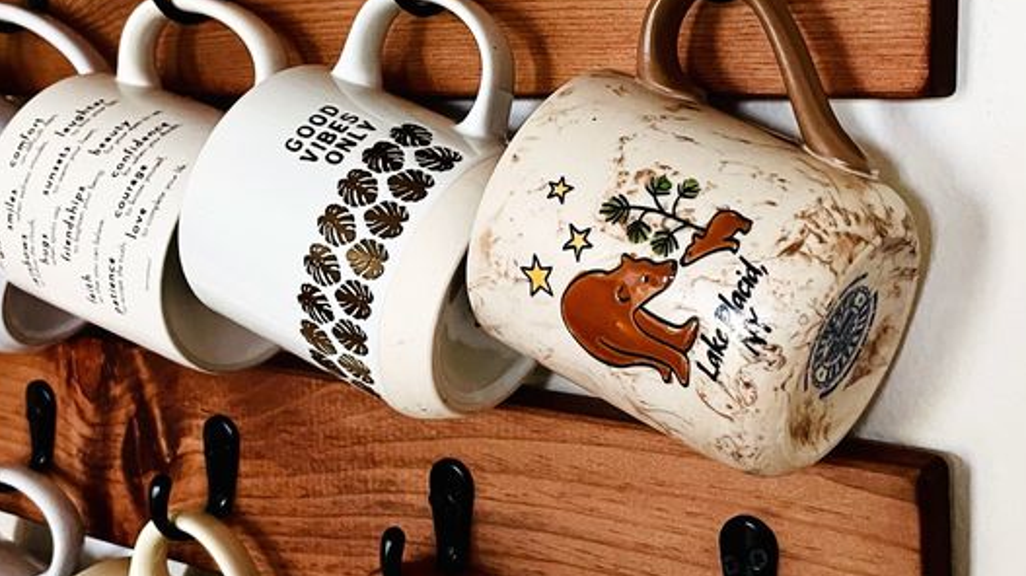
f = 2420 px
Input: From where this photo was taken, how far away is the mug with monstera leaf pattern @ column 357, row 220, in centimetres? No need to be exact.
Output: 66 cm, roughly.
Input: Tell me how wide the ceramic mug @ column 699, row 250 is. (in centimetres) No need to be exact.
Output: I'd say 9 cm.
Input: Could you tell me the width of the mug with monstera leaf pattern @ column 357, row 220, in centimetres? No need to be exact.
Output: The mug with monstera leaf pattern @ column 357, row 220: about 8 cm.
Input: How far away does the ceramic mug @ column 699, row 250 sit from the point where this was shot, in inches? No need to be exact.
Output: About 23 in from the camera.
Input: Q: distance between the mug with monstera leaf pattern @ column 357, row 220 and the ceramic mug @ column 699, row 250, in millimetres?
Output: Just about 111 mm.
